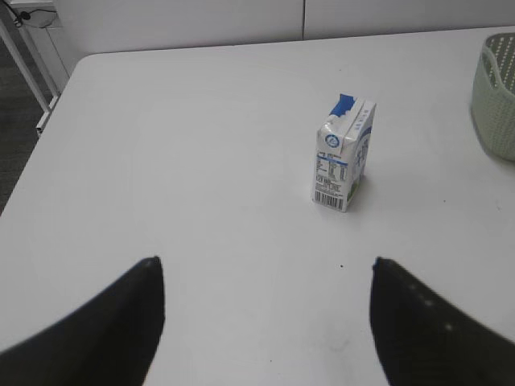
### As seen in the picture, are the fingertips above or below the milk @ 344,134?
Below.

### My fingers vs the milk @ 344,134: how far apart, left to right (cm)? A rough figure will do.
Right 7 centimetres.

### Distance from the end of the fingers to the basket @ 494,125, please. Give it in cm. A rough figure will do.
44 centimetres.

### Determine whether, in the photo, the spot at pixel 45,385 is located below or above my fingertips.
Below.

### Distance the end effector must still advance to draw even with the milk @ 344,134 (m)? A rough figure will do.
0.24 metres.

